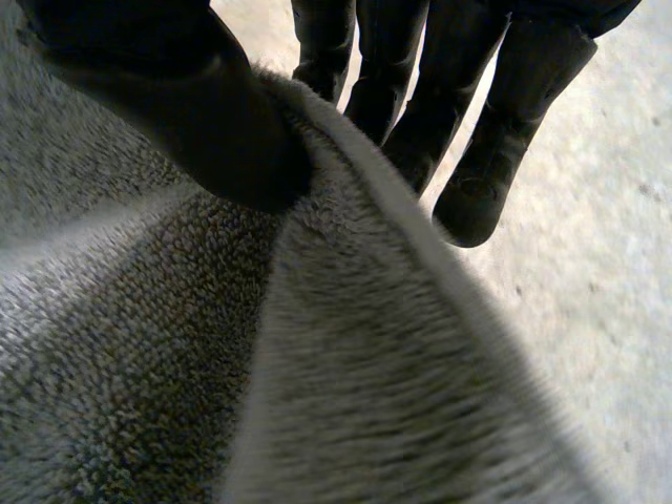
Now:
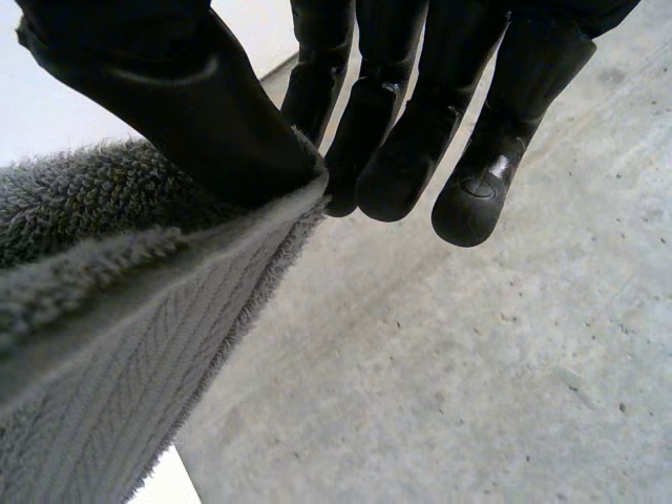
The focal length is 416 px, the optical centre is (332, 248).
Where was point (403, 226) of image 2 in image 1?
hidden
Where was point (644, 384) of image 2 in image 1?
[532, 263]
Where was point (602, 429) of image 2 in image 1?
[511, 315]
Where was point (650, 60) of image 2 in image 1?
out of view
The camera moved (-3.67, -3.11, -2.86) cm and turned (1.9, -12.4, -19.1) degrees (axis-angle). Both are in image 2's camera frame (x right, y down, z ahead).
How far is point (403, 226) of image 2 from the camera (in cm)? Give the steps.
Same point in image 1: hidden, so can't triangulate
Depth by eye ≈ 76.2 cm
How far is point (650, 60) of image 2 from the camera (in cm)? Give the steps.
Same point in image 1: out of view, so can't triangulate
Depth by eye ≈ 77.0 cm
